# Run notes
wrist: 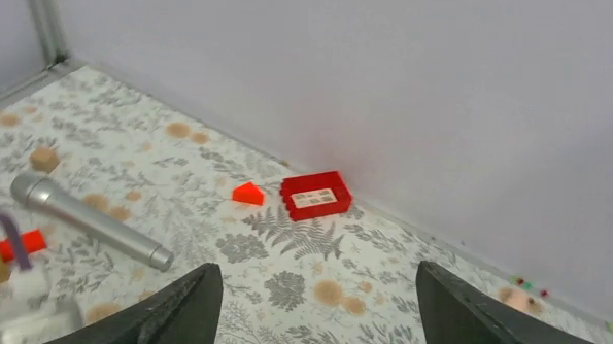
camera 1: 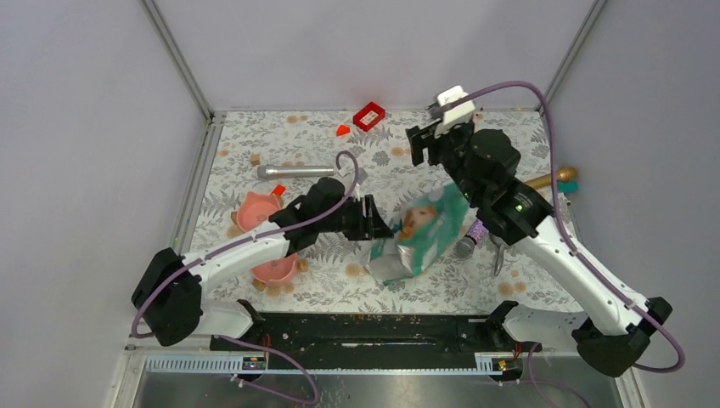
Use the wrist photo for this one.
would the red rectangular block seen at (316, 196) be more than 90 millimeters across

nope

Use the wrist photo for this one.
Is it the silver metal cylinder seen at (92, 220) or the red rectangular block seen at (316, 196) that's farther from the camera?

My answer is the red rectangular block.

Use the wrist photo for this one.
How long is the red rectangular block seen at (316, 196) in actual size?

It comes to about 106 millimeters.

